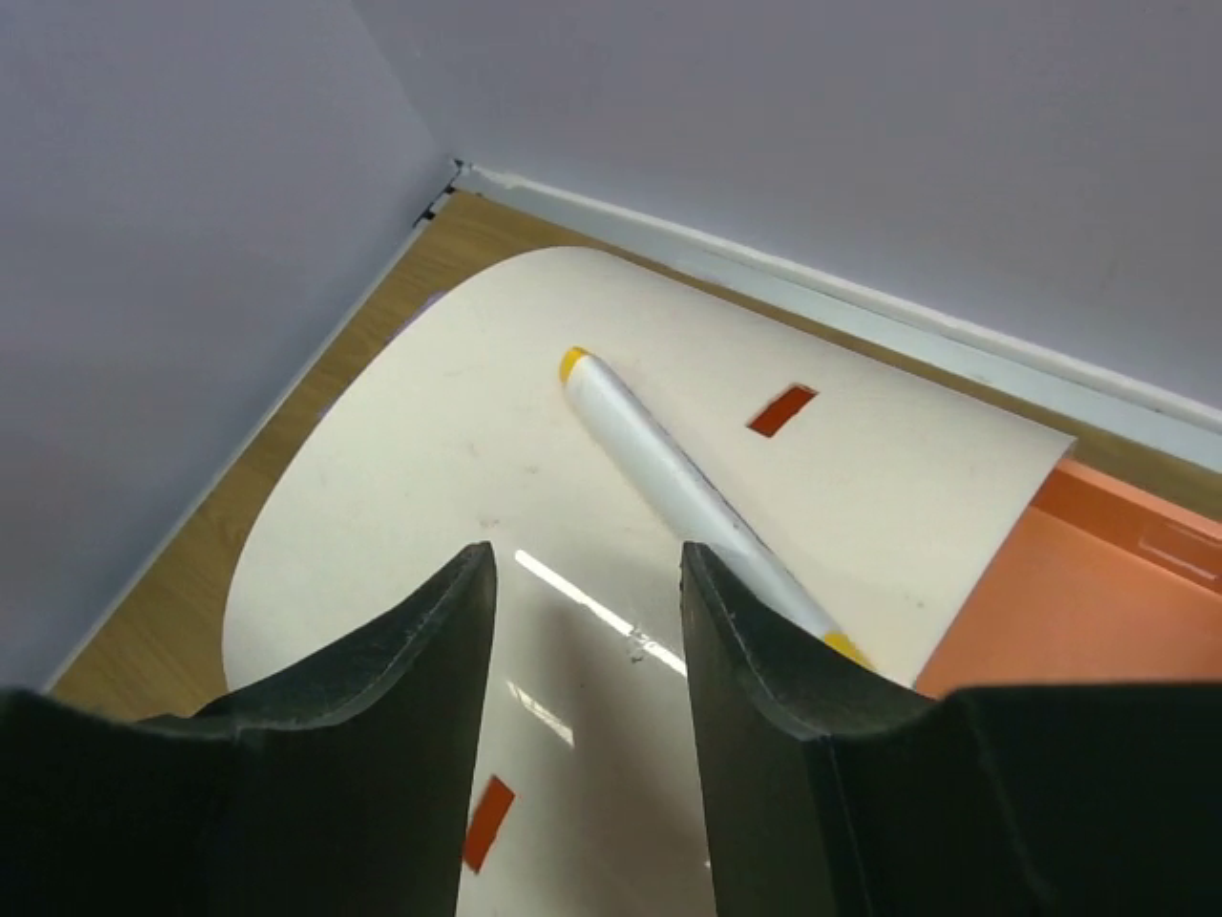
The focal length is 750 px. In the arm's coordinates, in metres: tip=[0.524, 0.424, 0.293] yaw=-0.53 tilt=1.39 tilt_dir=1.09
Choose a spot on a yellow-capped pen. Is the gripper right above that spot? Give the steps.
Yellow-capped pen: pixel (638, 444)
Going straight down, the gripper lands at: (606, 585)
Offset right in the image ≈ 0.009 m
Offset up in the image ≈ 0.033 m
Image right, in the arm's axes = (cos(yaw), sin(yaw)) = (cos(-0.53), sin(-0.53)) = (0.863, -0.506)
Image up, in the arm's axes = (-sin(yaw), cos(yaw)) = (0.506, 0.863)
Move = offset right × image right + offset up × image up = 0.009 × (0.863, -0.506) + 0.033 × (0.506, 0.863) = (0.024, 0.024) m
New position = tip + move = (0.524, 0.424) + (0.024, 0.024) = (0.548, 0.448) m
Length of the move = √(0.024² + 0.024²) = 0.034 m
Lined up (within 0.02 m)? 0.034 ≥ 0.02, so no
